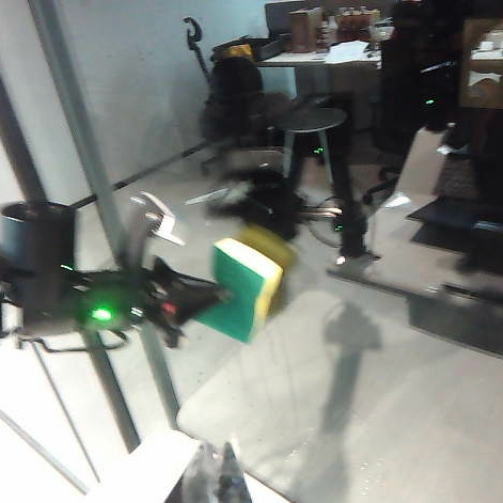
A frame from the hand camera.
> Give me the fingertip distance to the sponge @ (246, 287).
40.8 cm
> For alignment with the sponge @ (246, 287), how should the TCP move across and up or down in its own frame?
1.7 cm to the left, 21.1 cm down
